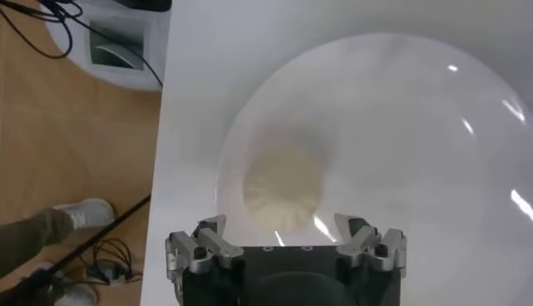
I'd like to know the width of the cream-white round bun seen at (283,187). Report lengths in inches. 3.2
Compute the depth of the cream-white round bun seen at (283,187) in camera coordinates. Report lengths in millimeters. 280
